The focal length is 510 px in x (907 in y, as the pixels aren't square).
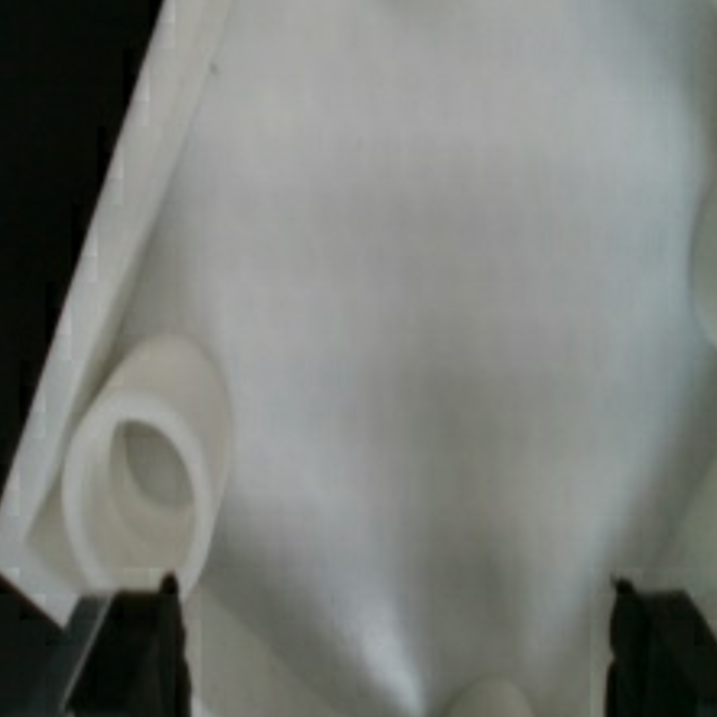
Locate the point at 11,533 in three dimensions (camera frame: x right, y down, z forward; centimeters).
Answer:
(-8.4, 2.4, 12.4)

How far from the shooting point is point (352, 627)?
0.156 m

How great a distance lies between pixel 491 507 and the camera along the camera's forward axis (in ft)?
0.502

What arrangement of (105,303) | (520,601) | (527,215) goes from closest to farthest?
(105,303), (527,215), (520,601)

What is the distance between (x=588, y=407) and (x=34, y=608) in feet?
0.545

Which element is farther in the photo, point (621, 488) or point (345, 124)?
point (621, 488)

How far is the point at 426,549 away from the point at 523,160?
0.226ft

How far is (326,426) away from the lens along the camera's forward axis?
0.477ft

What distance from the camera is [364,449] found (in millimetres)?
147

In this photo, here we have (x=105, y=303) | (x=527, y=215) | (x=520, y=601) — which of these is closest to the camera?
(x=105, y=303)

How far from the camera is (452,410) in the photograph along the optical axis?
0.482ft

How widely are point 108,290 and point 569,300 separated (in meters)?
0.118

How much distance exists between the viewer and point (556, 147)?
0.446 feet

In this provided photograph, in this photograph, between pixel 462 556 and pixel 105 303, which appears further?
pixel 462 556

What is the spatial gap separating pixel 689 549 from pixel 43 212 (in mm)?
184

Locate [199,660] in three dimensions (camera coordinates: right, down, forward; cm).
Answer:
(-4.1, 4.4, 13.4)

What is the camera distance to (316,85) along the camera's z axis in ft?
0.425

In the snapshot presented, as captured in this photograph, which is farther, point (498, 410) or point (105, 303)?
point (498, 410)

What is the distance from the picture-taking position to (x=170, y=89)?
109 mm

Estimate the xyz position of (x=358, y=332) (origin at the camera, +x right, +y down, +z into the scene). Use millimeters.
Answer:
(0, -4, 141)

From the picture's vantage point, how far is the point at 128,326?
0.137m

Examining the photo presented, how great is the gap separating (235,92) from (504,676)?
0.126 metres

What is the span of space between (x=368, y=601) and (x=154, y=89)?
9.9 cm
